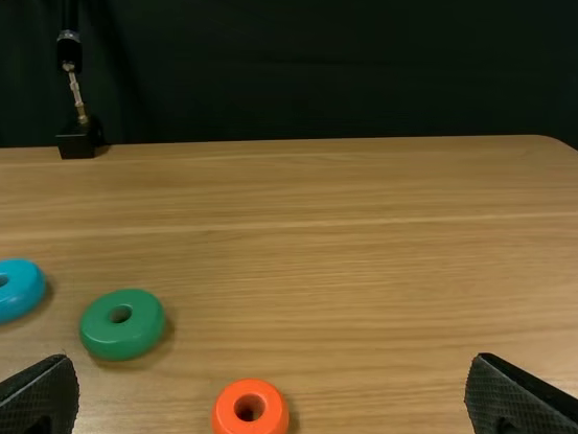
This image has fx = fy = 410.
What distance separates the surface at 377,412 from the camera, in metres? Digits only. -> 0.244
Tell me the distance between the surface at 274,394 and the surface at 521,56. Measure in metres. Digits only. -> 0.662
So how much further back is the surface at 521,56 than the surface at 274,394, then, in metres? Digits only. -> 0.423
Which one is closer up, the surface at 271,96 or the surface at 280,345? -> surface at 280,345
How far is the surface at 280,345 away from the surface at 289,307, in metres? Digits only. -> 0.038
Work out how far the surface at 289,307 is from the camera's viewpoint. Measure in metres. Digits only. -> 0.316
